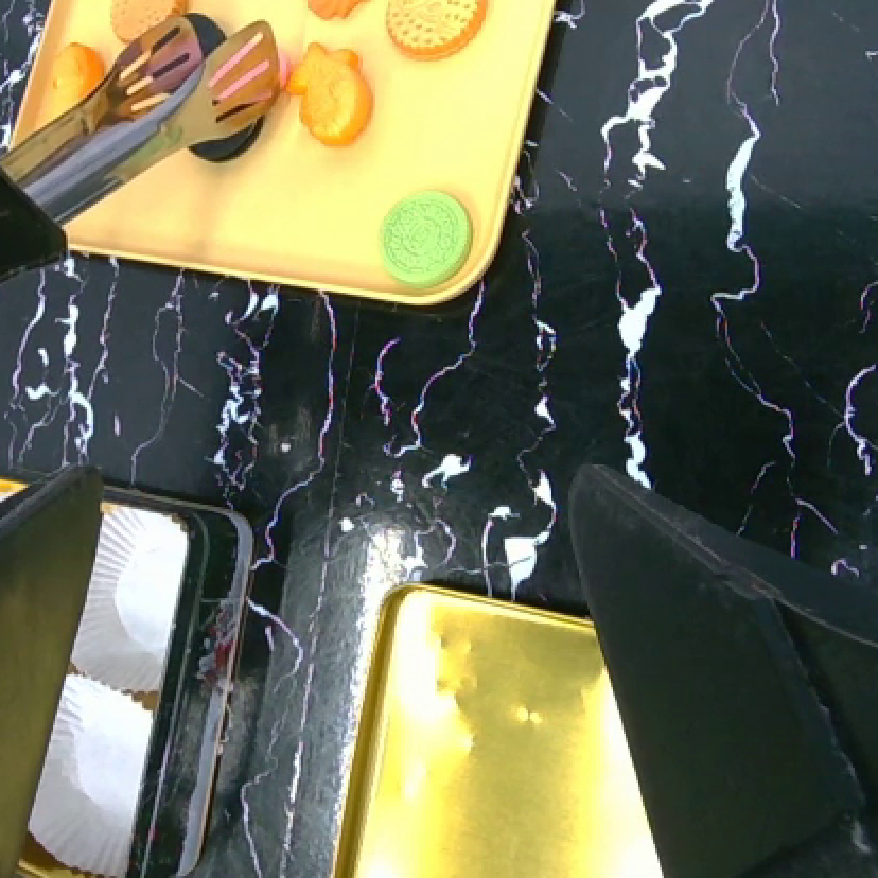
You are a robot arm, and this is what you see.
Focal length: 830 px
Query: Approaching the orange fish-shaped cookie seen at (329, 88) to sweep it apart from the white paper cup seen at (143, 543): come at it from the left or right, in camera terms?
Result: left
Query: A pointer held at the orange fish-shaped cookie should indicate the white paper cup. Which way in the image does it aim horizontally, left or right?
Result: left
